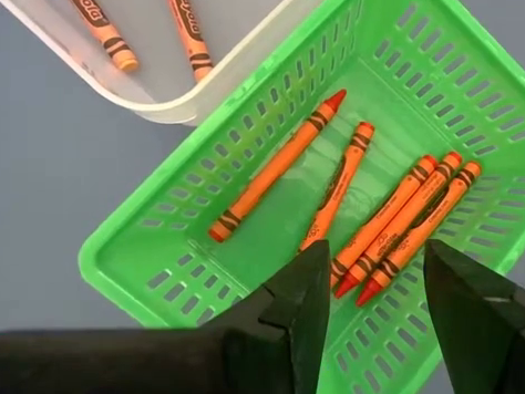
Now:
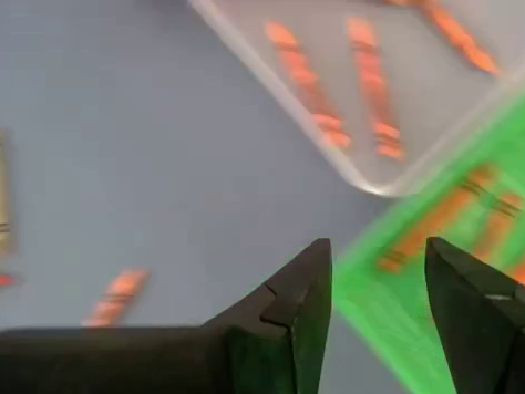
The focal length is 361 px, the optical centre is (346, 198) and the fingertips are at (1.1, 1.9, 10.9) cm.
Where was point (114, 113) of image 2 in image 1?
out of view
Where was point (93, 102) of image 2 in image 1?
out of view
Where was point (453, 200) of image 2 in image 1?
[298, 138]
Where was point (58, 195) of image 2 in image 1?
out of view
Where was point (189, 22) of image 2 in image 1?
out of view
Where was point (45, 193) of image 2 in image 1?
out of view
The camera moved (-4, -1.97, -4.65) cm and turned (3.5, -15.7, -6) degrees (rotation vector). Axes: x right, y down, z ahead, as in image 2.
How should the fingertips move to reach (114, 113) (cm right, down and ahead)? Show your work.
In image 1: out of view, so can't triangulate
Depth by eye ≈ 24.2 cm
Right of the camera ≈ -15.7 cm
Down from the camera ≈ -5.8 cm
Offset = (right, down, depth) - fingertips = (-15.7, -5.8, 24.2) - (1.1, 1.9, 10.9) = (-16.8, -7.7, 13.3) cm
Between the fingers? no
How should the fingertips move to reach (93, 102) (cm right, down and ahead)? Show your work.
In image 1: out of view, so can't triangulate
Depth by eye ≈ 24.4 cm
Right of the camera ≈ -17.3 cm
Down from the camera ≈ -6.6 cm
Offset = (right, down, depth) - fingertips = (-17.3, -6.6, 24.4) - (1.1, 1.9, 10.9) = (-18.4, -8.5, 13.5) cm
Between the fingers? no
